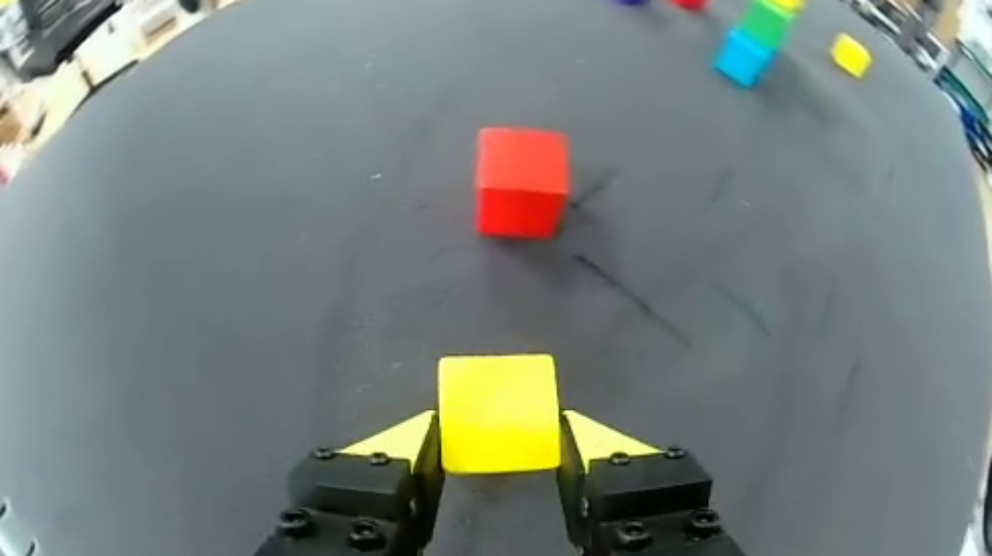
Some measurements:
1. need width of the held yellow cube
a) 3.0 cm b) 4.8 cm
a) 3.0 cm
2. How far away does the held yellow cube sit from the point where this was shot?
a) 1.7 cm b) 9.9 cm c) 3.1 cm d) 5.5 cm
b) 9.9 cm
